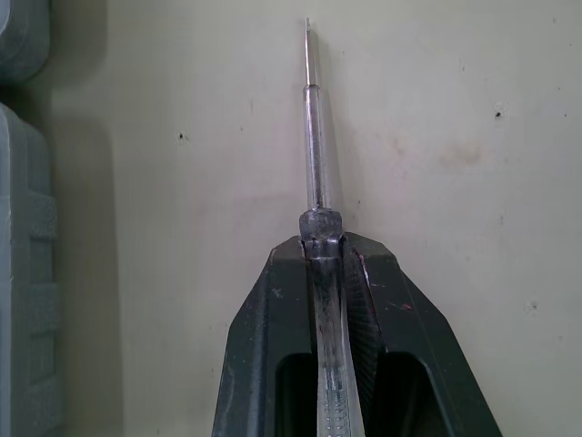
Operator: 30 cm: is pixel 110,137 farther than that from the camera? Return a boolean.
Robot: false
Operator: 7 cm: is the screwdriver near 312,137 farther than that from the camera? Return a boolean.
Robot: true
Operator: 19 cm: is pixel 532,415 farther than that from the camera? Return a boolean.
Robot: false
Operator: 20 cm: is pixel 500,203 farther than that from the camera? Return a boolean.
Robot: false
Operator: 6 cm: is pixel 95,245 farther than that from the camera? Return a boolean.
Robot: true
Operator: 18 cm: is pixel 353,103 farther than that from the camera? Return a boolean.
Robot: false
